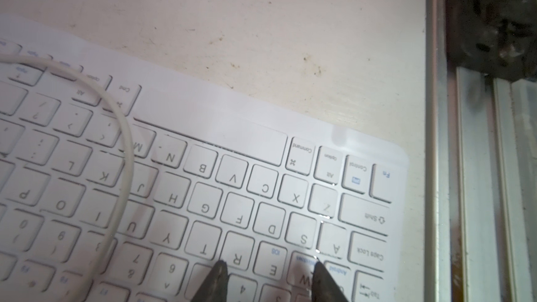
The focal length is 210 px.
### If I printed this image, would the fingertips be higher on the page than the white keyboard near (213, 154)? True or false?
false

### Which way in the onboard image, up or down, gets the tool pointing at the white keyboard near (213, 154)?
up

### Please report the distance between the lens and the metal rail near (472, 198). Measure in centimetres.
~12.6 cm

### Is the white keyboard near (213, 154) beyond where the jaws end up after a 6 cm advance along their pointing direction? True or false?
false

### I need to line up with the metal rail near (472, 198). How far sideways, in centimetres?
12.4 cm to the right

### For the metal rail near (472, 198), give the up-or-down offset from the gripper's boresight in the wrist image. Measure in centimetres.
1.0 cm up

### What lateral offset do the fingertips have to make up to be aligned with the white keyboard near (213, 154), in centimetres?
2.9 cm to the left

